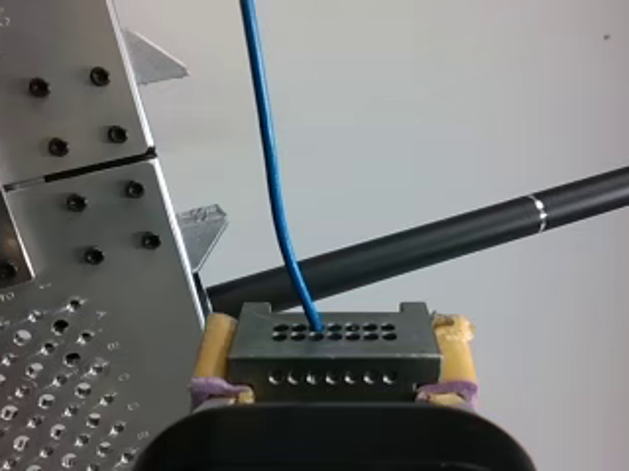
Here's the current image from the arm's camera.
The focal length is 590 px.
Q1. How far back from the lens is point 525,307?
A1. 120.7 centimetres

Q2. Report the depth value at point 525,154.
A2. 115.5 centimetres

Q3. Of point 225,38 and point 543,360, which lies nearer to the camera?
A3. Point 225,38

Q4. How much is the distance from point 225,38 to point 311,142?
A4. 22.7 centimetres

